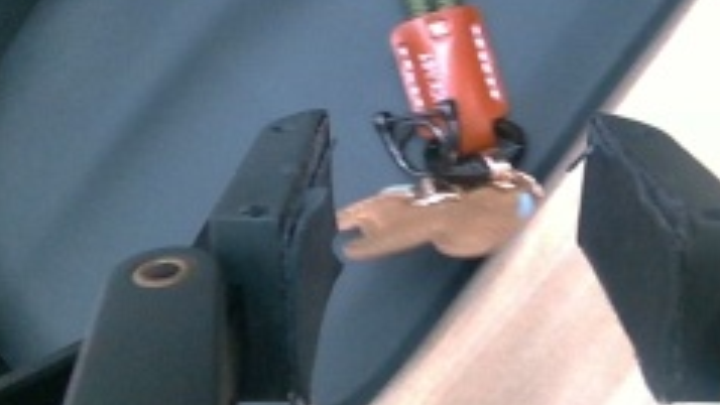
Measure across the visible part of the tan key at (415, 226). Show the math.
Actual size ≈ 4.0 cm
Endpoints: (350, 235), (518, 213)
Apparent size = sqrt((518 - 350)^2 + (235 - 213)^2) = 169 px
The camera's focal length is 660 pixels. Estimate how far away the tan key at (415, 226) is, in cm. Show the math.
Distance = focal length * actual size / apparent size = 660 * 4.0 / 169 = 15.6 cm
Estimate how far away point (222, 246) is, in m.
0.079
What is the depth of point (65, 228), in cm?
19.4
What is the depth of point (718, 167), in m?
0.182
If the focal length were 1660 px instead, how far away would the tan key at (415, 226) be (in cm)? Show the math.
Distance = focal length * actual size / apparent size = 1660 * 4.0 / 169 = 39.3 cm
